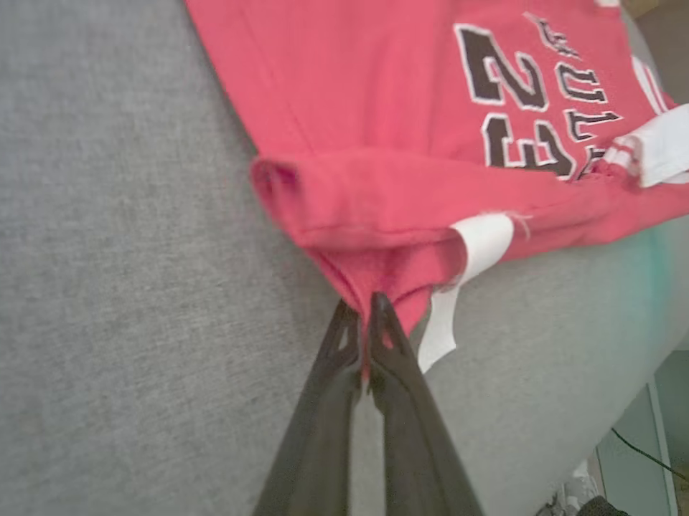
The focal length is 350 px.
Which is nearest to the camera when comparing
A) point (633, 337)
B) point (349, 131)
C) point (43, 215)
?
point (43, 215)

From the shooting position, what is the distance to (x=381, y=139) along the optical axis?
14.0cm

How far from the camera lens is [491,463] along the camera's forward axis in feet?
0.563

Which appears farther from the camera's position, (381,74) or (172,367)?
(381,74)

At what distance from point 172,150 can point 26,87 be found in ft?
0.121

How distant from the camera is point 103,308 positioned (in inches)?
3.72

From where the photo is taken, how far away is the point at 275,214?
11.0 cm

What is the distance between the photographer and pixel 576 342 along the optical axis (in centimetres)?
22.1

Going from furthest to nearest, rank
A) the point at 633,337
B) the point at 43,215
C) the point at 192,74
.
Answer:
the point at 633,337 → the point at 192,74 → the point at 43,215

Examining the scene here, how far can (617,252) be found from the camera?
0.265 meters

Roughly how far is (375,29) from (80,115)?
0.118 m

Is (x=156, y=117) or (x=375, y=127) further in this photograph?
(x=375, y=127)

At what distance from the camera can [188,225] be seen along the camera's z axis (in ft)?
0.353

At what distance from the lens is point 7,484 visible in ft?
0.263

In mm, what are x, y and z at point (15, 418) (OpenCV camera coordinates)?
(-79, 39, 83)

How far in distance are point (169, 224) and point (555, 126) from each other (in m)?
0.232

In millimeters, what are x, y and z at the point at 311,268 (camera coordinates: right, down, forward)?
(-12, 4, 125)

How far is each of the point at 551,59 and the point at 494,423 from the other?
0.786ft

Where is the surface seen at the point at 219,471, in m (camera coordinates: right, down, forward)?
(-0.038, 0.065, 0.104)

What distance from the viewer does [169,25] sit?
11.4cm

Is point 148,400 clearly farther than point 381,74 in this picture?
No

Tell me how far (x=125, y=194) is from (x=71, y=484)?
7.7 centimetres

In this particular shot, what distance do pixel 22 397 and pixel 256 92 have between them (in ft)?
0.355
